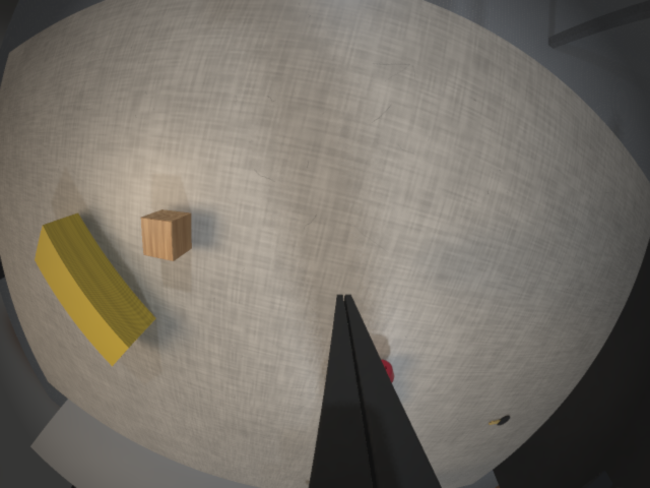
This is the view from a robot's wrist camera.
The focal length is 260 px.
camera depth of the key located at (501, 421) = 25.3cm
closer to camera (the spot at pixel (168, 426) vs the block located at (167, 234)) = The block located at (167, 234)
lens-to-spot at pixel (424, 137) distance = 15.4cm
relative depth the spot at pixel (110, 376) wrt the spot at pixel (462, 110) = 9.8cm
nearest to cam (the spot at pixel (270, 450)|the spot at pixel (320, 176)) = The spot at pixel (320, 176)
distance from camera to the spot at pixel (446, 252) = 17.8cm
